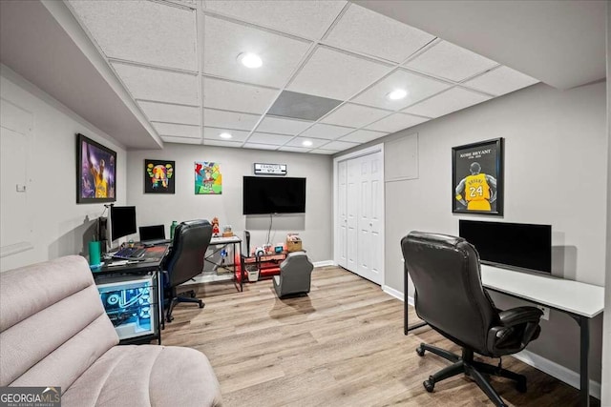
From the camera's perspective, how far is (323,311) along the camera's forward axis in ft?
10.0

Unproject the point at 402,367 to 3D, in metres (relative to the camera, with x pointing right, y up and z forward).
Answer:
(0.82, -1.39, 2.02)

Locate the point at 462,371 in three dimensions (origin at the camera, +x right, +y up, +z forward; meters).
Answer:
(1.20, -1.29, 1.83)

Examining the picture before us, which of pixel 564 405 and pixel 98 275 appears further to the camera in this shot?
pixel 98 275

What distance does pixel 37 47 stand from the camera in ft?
4.28

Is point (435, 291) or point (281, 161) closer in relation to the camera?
point (435, 291)

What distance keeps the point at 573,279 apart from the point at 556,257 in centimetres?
18

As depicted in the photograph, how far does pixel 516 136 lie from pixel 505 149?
13cm

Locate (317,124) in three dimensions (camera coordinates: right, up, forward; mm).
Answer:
(155, 1028, 3098)

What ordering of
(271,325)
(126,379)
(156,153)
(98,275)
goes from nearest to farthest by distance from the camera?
(126,379) < (98,275) < (271,325) < (156,153)

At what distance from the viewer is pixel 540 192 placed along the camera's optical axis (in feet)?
6.69

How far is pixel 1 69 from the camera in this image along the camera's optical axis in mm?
1438

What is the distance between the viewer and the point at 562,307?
1.45 meters

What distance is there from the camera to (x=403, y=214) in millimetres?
3398

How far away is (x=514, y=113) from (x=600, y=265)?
1.38 m

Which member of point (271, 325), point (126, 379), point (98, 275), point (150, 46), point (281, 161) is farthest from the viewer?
point (281, 161)

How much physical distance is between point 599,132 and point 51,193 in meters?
4.19

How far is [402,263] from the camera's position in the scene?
3391 mm

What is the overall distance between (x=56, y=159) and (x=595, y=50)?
3.85 m

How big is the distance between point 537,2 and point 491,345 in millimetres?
1815

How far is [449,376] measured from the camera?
1786 millimetres

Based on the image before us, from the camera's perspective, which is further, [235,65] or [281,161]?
[281,161]

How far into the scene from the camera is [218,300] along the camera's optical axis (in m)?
3.37
